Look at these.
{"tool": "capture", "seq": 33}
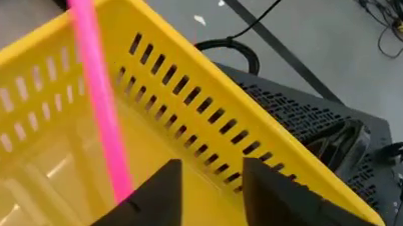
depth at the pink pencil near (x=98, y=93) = 12.0cm
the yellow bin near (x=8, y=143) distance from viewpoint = 13.4cm
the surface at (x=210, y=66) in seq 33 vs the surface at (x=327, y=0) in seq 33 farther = the surface at (x=327, y=0) in seq 33
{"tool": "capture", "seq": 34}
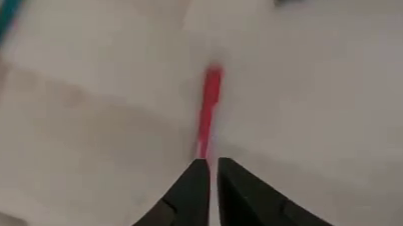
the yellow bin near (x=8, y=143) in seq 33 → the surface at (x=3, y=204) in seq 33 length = 2.6cm
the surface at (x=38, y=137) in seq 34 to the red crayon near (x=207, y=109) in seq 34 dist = 9.6cm
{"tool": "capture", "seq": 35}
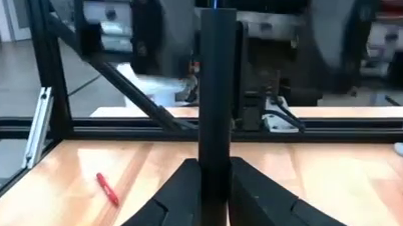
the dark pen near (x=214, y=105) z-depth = 9.2cm
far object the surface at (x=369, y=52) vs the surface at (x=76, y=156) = the surface at (x=76, y=156)
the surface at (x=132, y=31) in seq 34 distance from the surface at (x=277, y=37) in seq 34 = 7.1cm
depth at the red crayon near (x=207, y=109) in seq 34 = 17.4cm
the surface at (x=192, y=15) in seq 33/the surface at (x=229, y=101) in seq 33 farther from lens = the surface at (x=192, y=15) in seq 33
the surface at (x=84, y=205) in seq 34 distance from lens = 19.1cm
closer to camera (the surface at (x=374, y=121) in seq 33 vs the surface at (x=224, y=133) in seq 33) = the surface at (x=224, y=133) in seq 33
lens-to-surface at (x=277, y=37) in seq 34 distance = 16.3cm
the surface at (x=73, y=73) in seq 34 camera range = 16.5cm
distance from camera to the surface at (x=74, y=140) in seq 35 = 61.1cm
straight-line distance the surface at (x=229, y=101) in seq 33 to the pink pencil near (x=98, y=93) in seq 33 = 5.4cm
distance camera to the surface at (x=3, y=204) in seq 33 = 13.2cm
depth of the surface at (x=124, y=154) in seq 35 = 55.2cm
